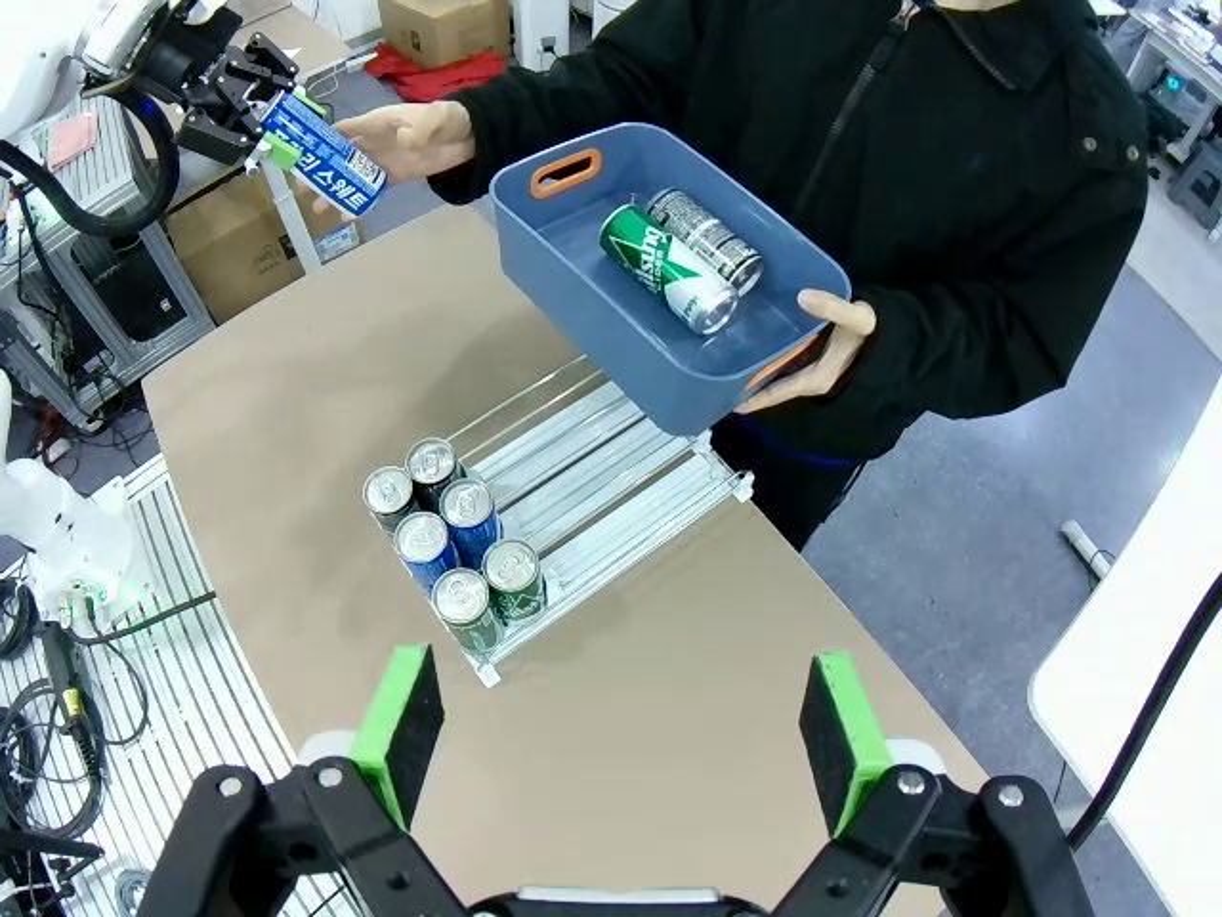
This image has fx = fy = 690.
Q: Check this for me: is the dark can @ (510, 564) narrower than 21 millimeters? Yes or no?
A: No.
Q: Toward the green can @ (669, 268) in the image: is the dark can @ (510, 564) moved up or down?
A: Up.
